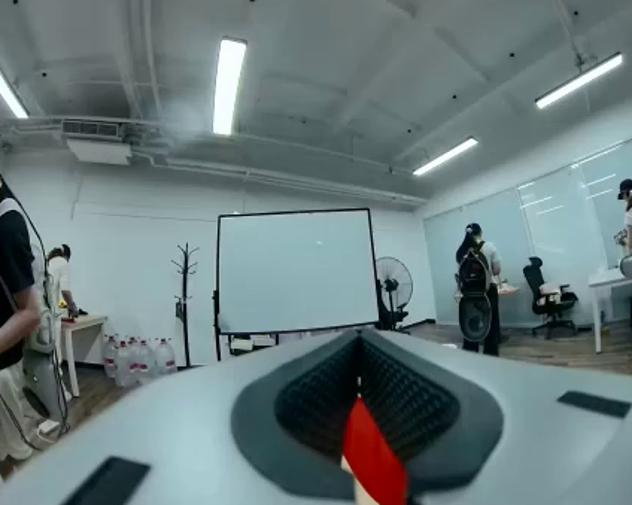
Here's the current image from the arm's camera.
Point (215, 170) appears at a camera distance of 2.93 m.
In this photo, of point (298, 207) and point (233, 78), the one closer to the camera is point (233, 78).
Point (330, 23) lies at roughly 1.69 m from the camera.
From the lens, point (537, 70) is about 1.55 m away.
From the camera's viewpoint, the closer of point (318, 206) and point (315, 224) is point (315, 224).
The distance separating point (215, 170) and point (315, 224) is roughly 2.07 m.
